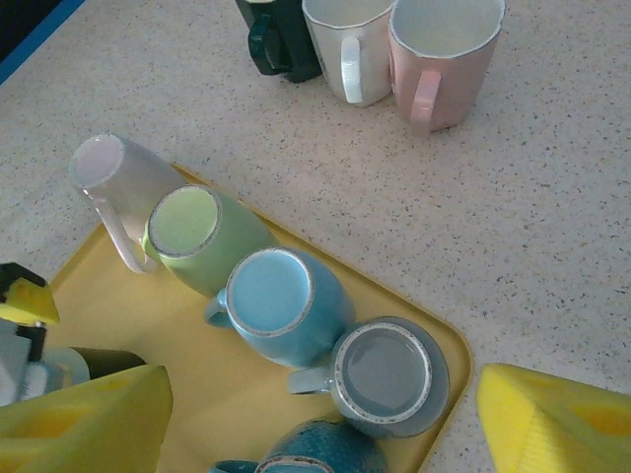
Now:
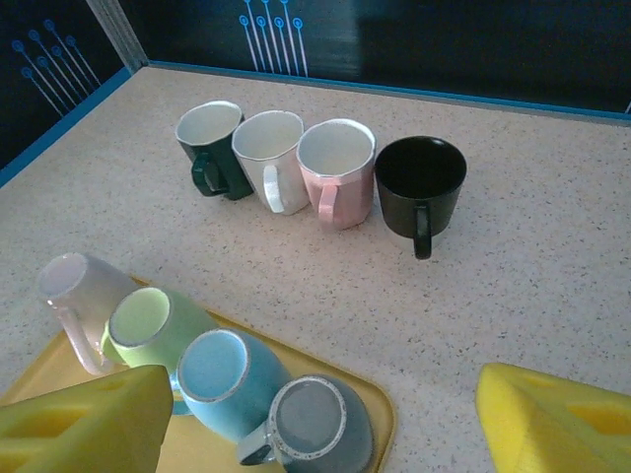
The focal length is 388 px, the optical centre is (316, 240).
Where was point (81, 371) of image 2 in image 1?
[124, 268]
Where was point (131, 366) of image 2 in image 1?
[174, 274]
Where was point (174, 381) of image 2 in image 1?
[221, 302]
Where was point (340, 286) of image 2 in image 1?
[419, 203]
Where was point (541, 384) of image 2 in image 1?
on the gripper
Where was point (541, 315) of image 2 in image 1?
out of view
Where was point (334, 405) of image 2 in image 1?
[417, 364]
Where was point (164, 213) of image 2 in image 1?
[213, 93]
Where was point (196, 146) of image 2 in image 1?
[256, 4]
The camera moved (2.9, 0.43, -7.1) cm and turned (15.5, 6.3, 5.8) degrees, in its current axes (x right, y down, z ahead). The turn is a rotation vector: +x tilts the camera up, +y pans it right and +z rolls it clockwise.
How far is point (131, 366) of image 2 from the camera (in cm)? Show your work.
In image 1: (174, 274)
Lens distortion: small
Without the rotation = (174, 274) rotated by (-15.5, -6.3, -5.8) degrees = (121, 409)
Parallax in y = 409 − 366 = 43 px
Pixels from centre = 409 − 240 = 169 px
Depth = (focal length × move down − pixels from centre × move ahead) ÷ parallax = (388 × 0.43 − 169 × (-7.1)) ÷ 43 = (166.84 − (-1199.9)) ÷ 43 = 1366.74 ÷ 43 = 31.8 cm
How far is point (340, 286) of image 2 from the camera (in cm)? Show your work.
In image 1: (419, 203)
Lens distortion: small
Without the rotation = (419, 203) rotated by (-15.5, -6.3, -5.8) degrees = (376, 300)
Parallax in x = 376 − 340 = 36 px
Pixels from centre = 376 − 316 = 60 px
Depth = (focal length × move right − pixels from centre × move ahead) ÷ parallax = (388 × 2.9 − 60 × (-7.1)) ÷ 36 = (1125.2 − (-426)) ÷ 36 = 1551.2 ÷ 36 = 43.1 cm
